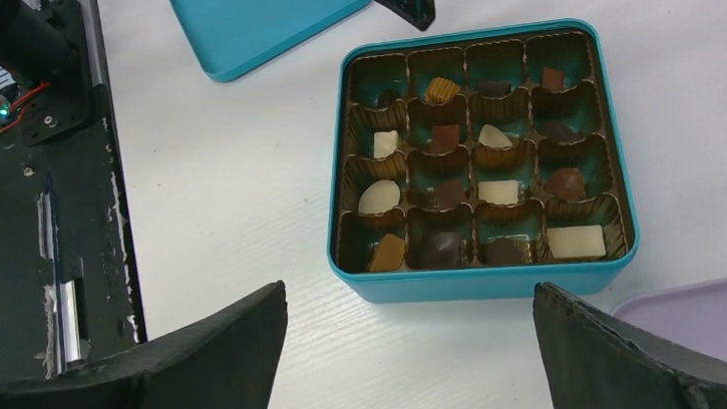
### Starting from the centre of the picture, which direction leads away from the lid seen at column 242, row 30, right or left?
right

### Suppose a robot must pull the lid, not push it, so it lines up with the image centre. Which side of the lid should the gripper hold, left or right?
right

